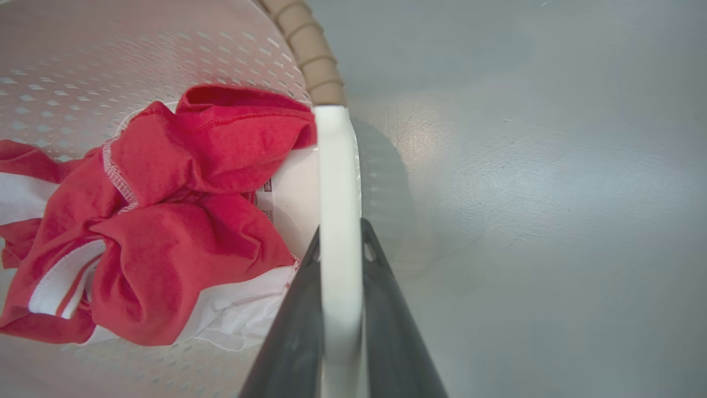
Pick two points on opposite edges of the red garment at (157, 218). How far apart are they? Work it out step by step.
Actual size ≈ 15.8 cm
Edges: (157, 102), (157, 344)
Apparent size = 344 − 102 = 242 px
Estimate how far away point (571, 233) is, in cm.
18.0
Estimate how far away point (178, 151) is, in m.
0.17
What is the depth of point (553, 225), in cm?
18.3
